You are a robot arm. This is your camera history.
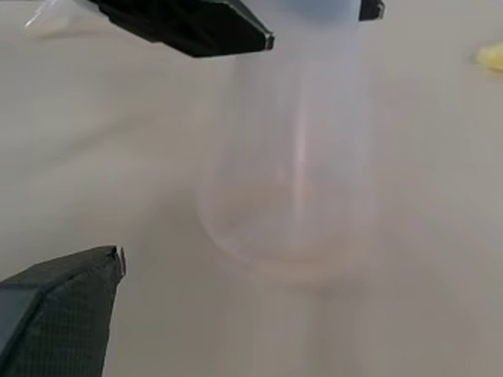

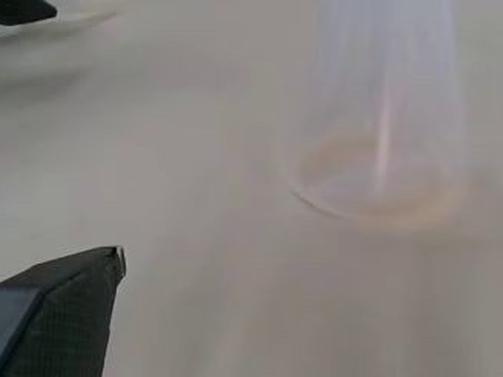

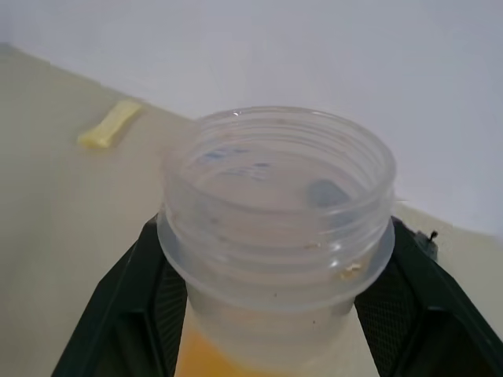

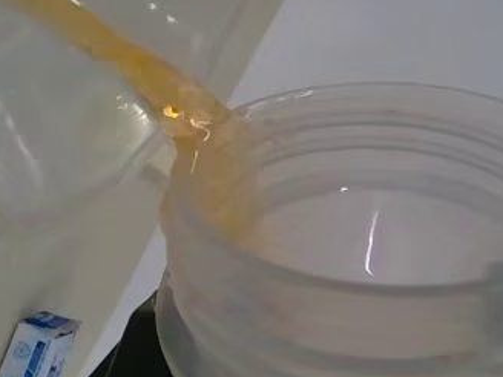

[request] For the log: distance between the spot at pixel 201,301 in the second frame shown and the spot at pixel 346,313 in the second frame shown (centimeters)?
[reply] about 5.2 cm
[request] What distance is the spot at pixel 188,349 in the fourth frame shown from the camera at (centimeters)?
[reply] about 6.9 cm
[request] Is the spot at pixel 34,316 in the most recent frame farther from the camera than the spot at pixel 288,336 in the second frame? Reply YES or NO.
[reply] YES
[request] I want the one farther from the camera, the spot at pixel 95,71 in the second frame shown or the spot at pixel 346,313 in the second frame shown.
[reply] the spot at pixel 95,71 in the second frame shown
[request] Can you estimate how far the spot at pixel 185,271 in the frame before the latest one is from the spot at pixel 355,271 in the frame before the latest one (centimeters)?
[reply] about 3.6 cm
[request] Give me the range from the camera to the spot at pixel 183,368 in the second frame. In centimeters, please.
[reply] about 18.8 cm
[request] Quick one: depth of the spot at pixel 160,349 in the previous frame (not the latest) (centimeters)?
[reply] about 6.3 cm
